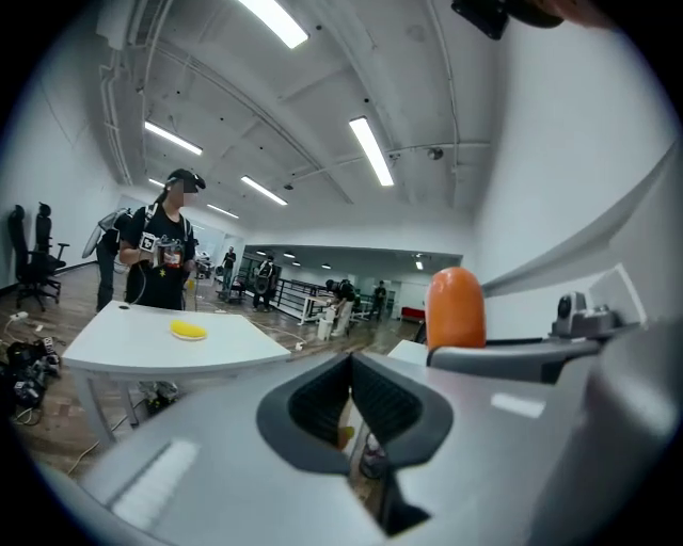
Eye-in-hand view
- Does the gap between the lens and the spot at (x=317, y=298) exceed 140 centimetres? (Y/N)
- Y
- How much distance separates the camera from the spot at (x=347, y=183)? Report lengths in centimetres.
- It's 315.9 centimetres away.
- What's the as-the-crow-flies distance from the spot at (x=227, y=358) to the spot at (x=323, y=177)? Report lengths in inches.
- Looks like 136.5 inches.
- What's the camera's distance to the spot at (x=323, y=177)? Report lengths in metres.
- Somewhere near 3.065 metres.
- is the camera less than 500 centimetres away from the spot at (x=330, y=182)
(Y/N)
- Y
